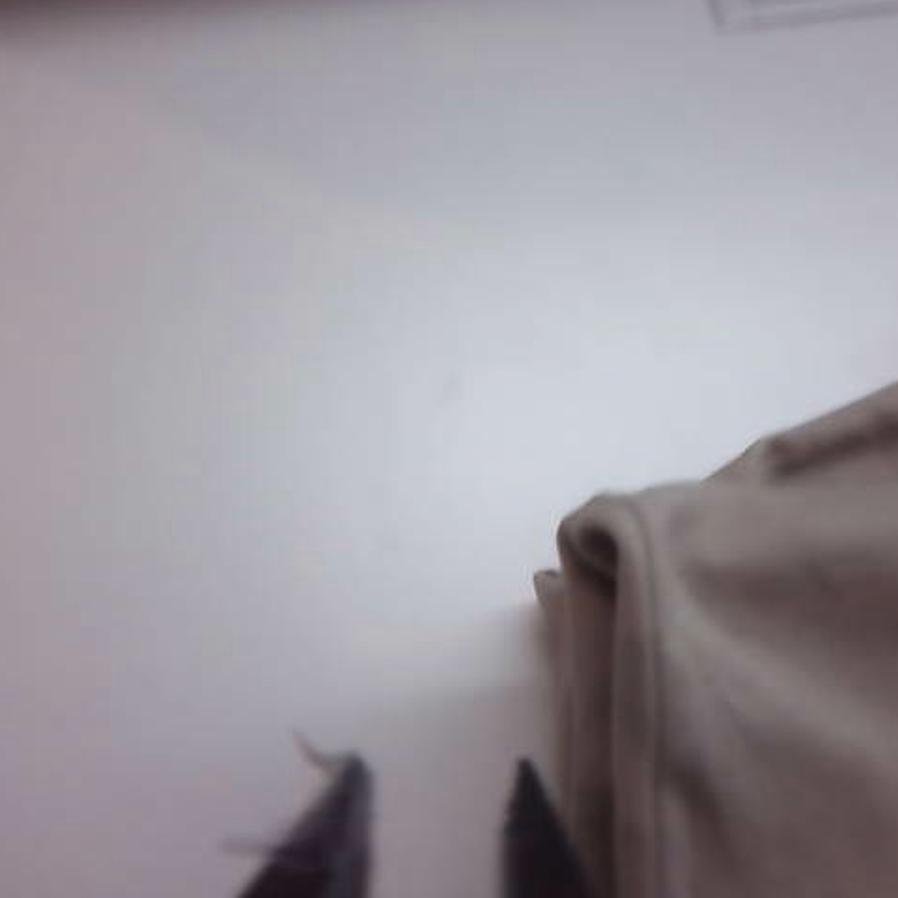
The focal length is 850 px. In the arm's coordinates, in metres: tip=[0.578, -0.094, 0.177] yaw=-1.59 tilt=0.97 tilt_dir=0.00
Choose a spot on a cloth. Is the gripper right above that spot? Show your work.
Cloth: pixel (832, 644)
Where the gripper would land: (486, 839)
Gap right in the picture: about 0.078 m
Gap up in the picture: about 0.040 m
Picture right, in the arm's axes = (cos(yaw), sin(yaw)) = (cos(-1.59), sin(-1.59)) = (-0.019, -1.000)
Picture up, in the arm's axes = (-sin(yaw), cos(yaw)) = (1.000, -0.019)
Move = gap right * picture right + gap up * picture up = 0.078 * (-0.019, -1.000) + 0.040 * (1.000, -0.019) = (0.039, -0.079) m
Target = tip + move = (0.578, -0.094) + (0.039, -0.079) = (0.617, -0.173) m
Distance to move = sqrt(0.039^2 + (-0.079)^2) = 0.088 m
Lined up (within 0.02 m)? 0.088 >= 0.02, so no
